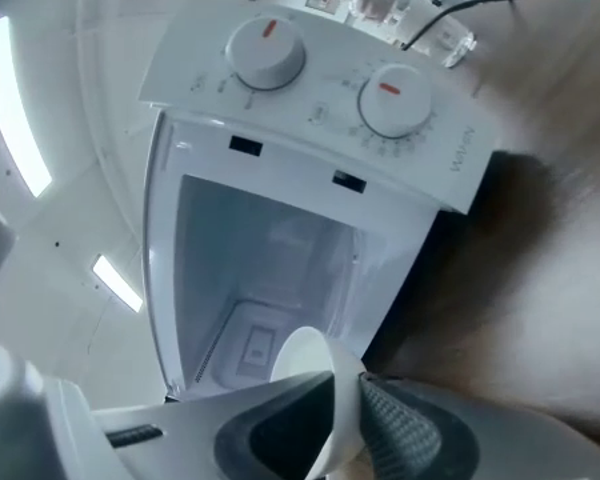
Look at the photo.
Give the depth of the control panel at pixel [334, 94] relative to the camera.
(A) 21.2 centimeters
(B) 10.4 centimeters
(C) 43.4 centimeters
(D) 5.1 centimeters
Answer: B
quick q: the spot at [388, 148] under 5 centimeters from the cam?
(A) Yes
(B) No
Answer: B
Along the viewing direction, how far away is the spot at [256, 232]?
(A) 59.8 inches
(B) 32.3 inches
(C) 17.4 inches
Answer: C
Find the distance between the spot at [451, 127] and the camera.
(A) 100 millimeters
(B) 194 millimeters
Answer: A
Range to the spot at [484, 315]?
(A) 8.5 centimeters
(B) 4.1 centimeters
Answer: A
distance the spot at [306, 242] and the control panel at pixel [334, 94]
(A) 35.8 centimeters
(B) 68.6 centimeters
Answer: A
